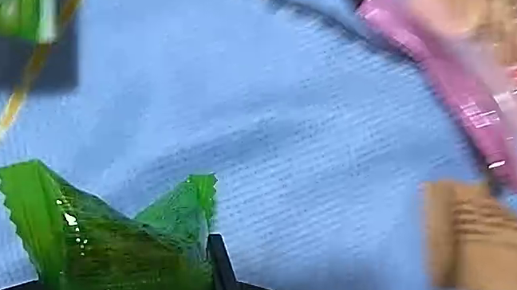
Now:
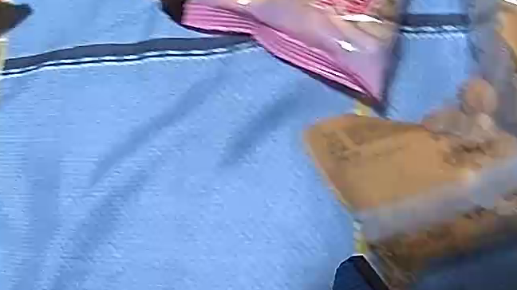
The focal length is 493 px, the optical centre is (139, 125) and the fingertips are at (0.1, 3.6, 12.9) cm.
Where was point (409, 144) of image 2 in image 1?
out of view
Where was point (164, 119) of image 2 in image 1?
[299, 95]
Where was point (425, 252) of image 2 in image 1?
out of view
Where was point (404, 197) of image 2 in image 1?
out of view
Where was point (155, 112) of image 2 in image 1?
[292, 83]
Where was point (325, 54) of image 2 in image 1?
[493, 123]
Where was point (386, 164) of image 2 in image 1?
[513, 257]
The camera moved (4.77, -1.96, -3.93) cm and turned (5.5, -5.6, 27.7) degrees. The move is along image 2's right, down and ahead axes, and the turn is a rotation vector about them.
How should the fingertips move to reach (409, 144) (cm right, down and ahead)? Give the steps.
Match in image 1: out of view, so can't triangulate
Estimated depth: about 12.9 cm
Right of the camera: about 7.9 cm
Down from the camera: about 0.6 cm
From the fingertips = (right, down, depth) - fingertips = (7.9, 0.6, 12.9) - (0.1, 3.6, 12.9) = (7.8, -3.0, 0.0) cm
Between the fingers? no
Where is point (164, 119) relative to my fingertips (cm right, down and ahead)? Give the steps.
Match in image 1: (299, 95)
Lens distortion: small
Without the rotation = (299, 95) rotated by (-5.5, 5.6, -27.7) degrees = (328, 56)
Shift in x = 328 - 164 = 164 px
Pixels from centre = 328 - 139 = 189 px
Depth = (focal length * move right - pixels from centre * move ahead) / shift = (493 * 4.77 - 189 * (-3.93)) / 164 = (2351.61 - (-742.77)) / 164 = 3094.38 / 164 = 18.9 cm
Right of the camera = (x - centre x) * depth / focal length = (164 - 139) * 18.9 / 493 = 1.0 cm
Down from the camera = (y - centre y) * depth / focal length = (119 - 125) * 18.9 / 493 = -0.2 cm
From the fingertips = (right, down, depth) - fingertips = (1.0, -0.2, 18.9) - (0.1, 3.6, 12.9) = (0.9, -3.8, 6.0) cm
Between the fingers? no
